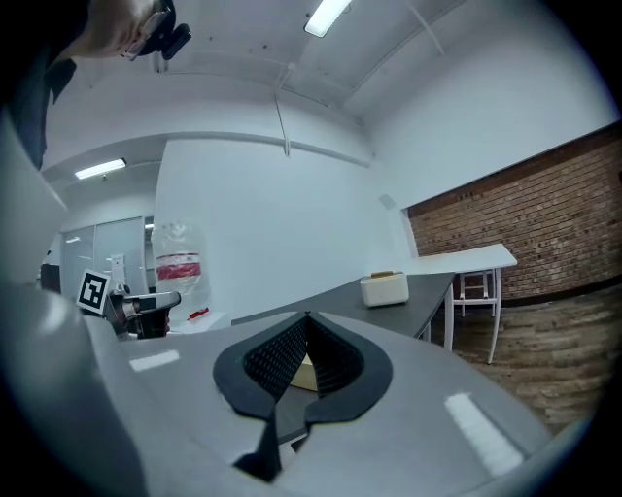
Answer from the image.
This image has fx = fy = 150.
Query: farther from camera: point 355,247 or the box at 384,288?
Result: point 355,247
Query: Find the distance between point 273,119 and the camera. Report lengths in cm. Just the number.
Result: 113.5
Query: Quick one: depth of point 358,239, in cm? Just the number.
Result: 139.1
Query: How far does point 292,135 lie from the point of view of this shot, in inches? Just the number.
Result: 47.0
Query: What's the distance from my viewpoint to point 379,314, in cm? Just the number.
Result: 52.1
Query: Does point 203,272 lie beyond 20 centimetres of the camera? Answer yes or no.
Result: Yes
